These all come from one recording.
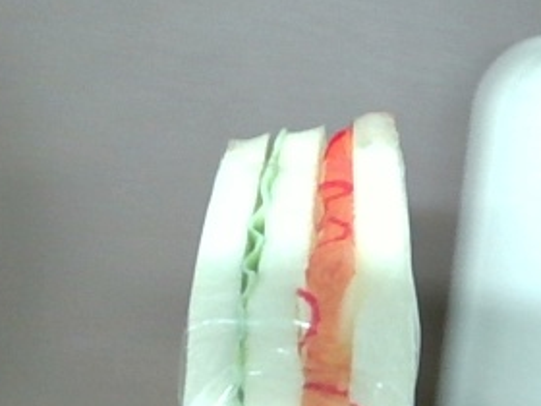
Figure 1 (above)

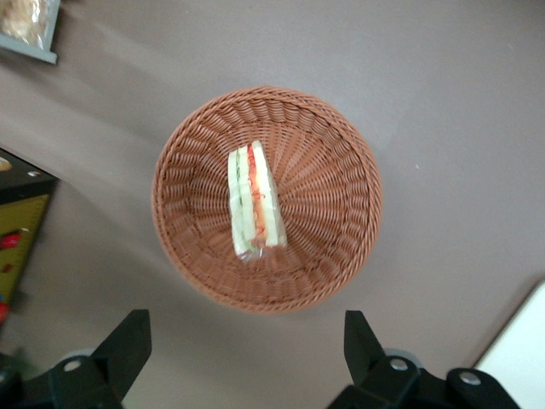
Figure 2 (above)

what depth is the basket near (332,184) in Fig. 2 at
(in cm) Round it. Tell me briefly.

45 cm or so.

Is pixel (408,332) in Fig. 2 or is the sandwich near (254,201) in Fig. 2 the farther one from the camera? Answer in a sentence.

That would be pixel (408,332) in Fig. 2.

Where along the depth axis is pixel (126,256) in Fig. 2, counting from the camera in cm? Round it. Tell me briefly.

Depth: 50 cm.

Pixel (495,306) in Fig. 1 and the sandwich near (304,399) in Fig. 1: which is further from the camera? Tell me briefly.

Pixel (495,306) in Fig. 1, by depth.

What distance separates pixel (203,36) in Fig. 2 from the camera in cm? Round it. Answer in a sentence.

I'd say 43 cm.

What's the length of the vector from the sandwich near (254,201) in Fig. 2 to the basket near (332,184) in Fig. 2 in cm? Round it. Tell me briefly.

Approximately 13 cm.

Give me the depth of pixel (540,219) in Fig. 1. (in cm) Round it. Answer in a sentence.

It's 32 cm away.

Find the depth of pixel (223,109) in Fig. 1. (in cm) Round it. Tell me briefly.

34 cm.

